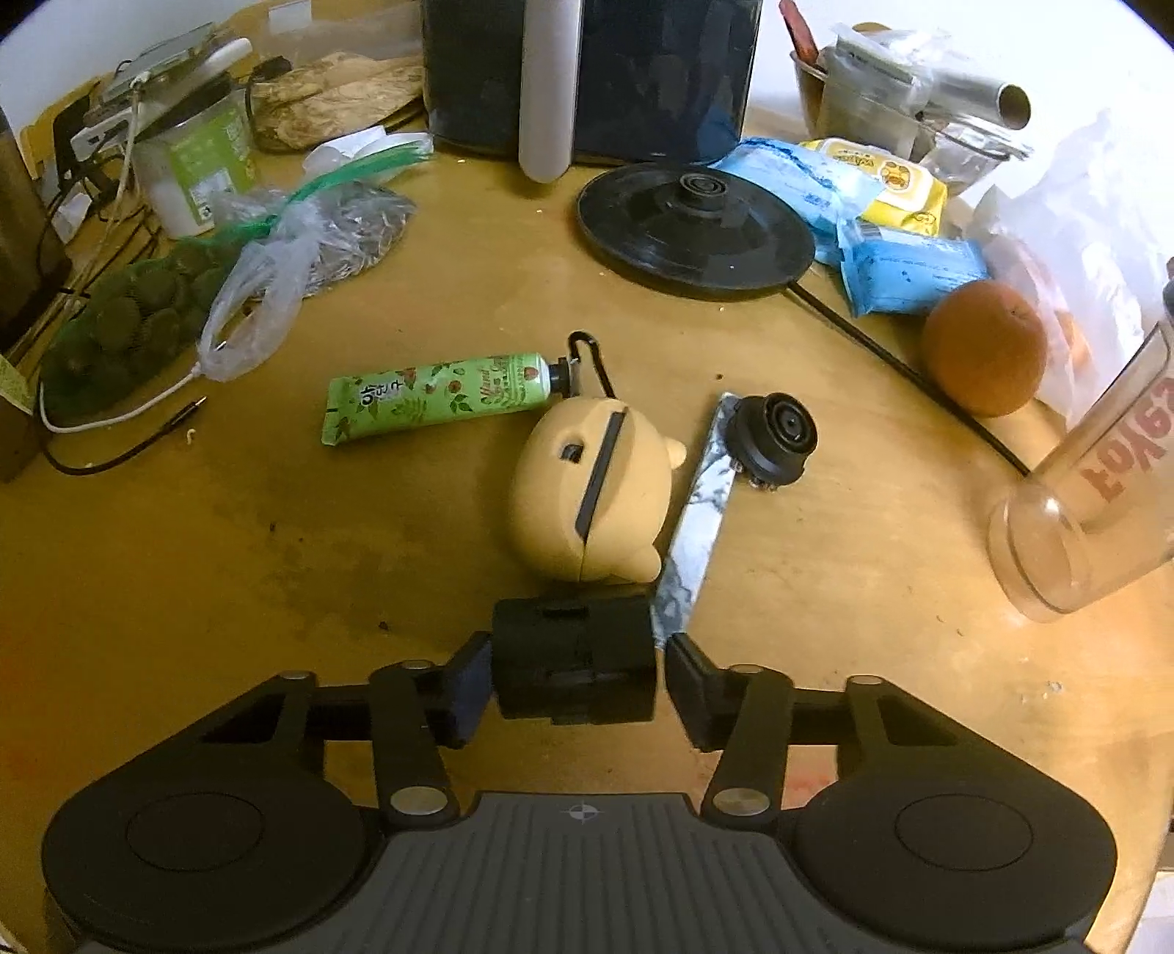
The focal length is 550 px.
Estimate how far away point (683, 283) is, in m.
0.272
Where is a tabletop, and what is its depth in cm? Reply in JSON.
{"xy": [219, 557], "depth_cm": 20.0}
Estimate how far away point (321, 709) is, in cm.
8.0
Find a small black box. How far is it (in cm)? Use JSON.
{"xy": [574, 658], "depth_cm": 13.7}
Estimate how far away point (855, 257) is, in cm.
28.8
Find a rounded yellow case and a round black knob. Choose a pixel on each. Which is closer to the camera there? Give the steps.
Rounded yellow case: at (591, 487), depth ≈ 17.6 cm
Round black knob: at (777, 436), depth ≈ 20.8 cm
Depths: 17.6 < 20.8
Answer: rounded yellow case
